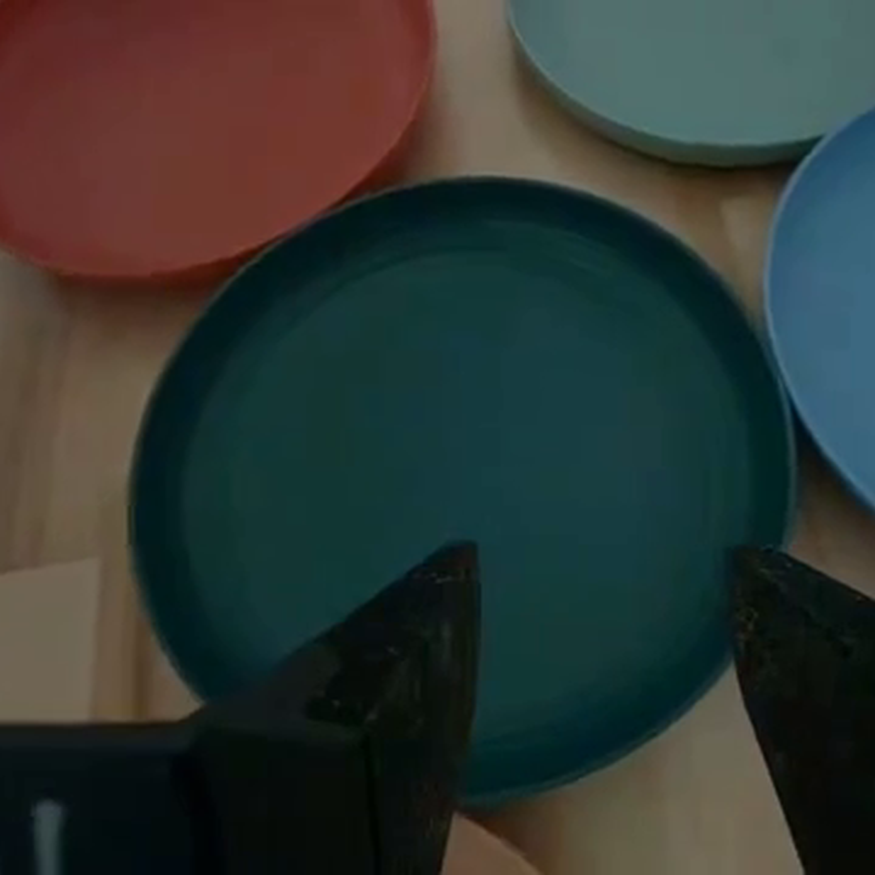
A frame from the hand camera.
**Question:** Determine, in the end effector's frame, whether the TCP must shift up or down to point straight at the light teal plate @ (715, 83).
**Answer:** up

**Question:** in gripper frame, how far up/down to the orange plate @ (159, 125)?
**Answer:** 0.070m up

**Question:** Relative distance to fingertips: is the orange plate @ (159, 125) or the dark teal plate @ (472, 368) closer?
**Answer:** the dark teal plate

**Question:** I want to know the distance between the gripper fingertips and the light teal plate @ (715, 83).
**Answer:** 0.277m

